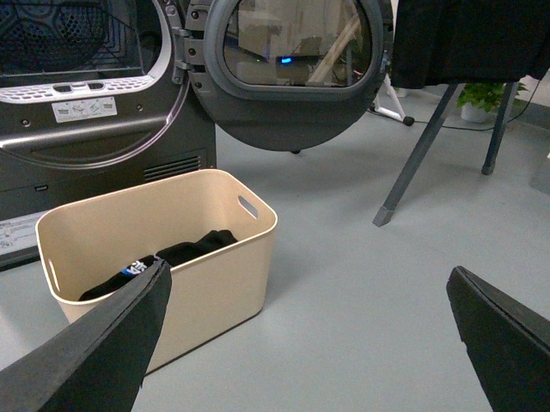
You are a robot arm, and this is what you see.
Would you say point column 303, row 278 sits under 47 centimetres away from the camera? no
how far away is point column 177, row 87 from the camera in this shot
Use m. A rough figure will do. About 0.84 metres from the camera.
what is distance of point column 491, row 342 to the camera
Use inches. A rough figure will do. Point column 491, row 342 sits about 3 inches away.
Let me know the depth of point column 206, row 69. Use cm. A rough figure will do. Approximately 78 centimetres.
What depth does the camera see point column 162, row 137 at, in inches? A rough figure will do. 34 inches from the camera.
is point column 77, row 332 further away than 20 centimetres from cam no
